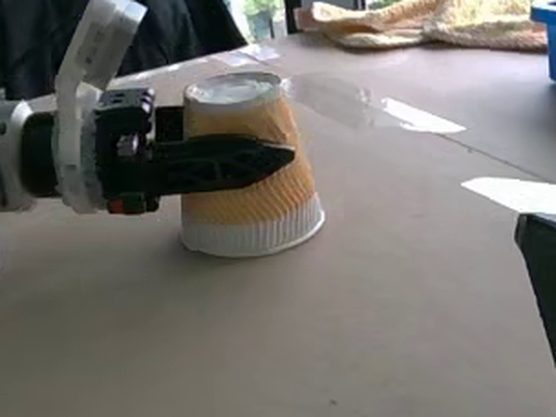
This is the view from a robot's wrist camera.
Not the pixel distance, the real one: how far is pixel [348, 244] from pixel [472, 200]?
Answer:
7.6 cm.
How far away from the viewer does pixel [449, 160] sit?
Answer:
45.2 cm.
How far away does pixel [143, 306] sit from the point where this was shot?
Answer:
34.5 cm.
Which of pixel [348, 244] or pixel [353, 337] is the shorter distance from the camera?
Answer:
Pixel [353, 337].
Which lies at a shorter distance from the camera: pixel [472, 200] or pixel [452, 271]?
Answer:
Pixel [452, 271].
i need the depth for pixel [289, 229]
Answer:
37.7 cm.
